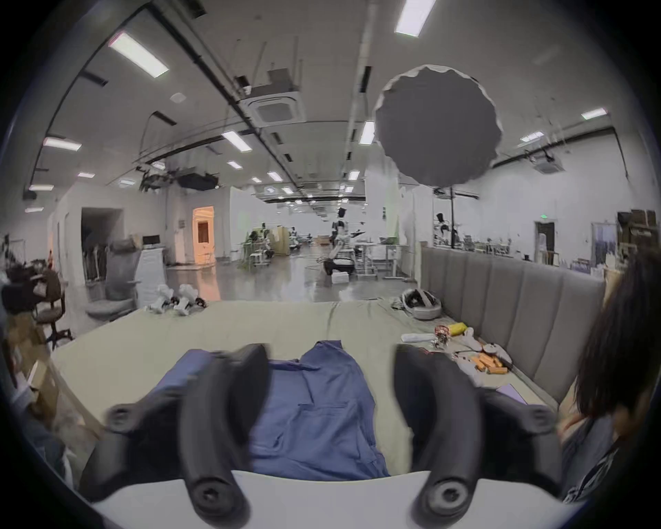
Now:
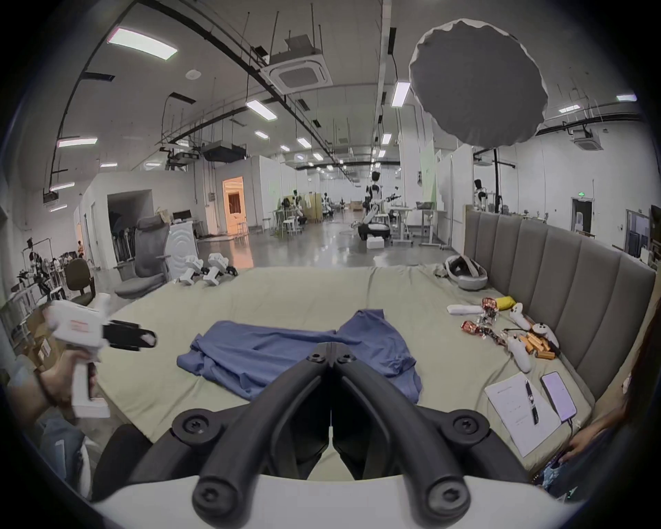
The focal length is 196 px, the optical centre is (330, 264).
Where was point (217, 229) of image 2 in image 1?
[185, 258]
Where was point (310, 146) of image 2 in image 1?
[280, 179]
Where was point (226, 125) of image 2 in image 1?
[201, 152]
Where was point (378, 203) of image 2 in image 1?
[343, 239]
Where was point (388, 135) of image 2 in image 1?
[356, 172]
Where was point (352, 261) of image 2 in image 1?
[318, 296]
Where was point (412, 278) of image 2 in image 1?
[370, 311]
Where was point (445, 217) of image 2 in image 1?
[408, 251]
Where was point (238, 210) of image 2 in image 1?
[206, 239]
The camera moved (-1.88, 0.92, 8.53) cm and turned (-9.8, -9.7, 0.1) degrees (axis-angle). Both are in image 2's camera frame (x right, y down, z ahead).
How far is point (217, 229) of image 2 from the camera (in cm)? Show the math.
Same point in image 1: (185, 258)
Lens distortion: too large to triangulate
Depth by eye ≈ 698.2 cm
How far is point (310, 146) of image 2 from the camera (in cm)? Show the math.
Same point in image 1: (280, 179)
Lens distortion: too large to triangulate
Depth by eye ≈ 667.2 cm
